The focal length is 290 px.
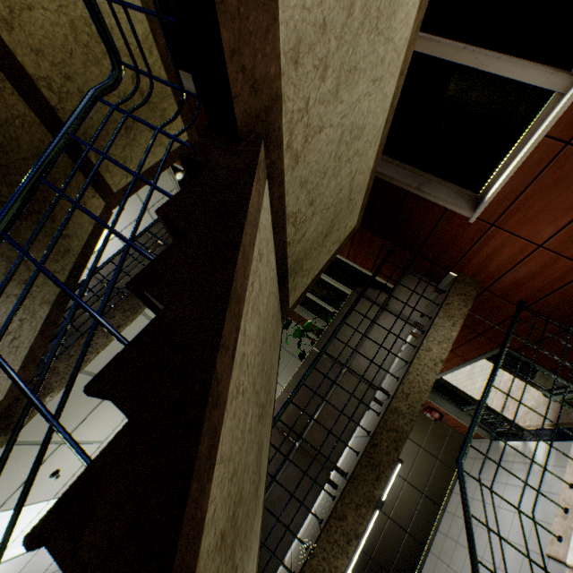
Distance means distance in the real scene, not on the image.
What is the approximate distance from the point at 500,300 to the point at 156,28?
5.99 metres

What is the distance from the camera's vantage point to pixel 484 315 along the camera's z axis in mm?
4301

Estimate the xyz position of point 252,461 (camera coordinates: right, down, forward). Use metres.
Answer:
(-0.21, 1.10, 1.80)

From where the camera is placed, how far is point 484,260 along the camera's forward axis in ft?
11.8

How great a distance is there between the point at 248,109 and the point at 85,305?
1.04 m

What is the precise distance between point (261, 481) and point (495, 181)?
3.71 m

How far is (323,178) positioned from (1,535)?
6.40 metres

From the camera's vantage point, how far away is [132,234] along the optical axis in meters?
1.21

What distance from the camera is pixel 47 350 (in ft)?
12.9

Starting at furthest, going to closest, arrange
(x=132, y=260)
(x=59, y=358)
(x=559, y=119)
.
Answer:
1. (x=132, y=260)
2. (x=59, y=358)
3. (x=559, y=119)

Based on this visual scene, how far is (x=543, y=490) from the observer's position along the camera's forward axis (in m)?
5.27

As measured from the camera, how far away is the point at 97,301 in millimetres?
4309

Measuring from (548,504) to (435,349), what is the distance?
4399mm

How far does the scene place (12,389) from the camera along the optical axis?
329 cm

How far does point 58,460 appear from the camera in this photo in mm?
4215

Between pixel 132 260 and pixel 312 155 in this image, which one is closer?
pixel 312 155

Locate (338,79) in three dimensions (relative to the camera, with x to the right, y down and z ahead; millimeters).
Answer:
(316, -1249, 1727)

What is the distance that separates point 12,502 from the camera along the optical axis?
3.87 meters

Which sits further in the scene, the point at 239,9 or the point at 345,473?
the point at 345,473

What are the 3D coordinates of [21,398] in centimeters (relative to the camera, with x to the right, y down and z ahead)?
(-305, 130, 331)

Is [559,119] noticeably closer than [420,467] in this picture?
Yes

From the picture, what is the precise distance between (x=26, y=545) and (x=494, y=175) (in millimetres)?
4000

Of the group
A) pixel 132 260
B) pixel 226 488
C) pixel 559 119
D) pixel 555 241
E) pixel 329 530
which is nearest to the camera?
pixel 226 488
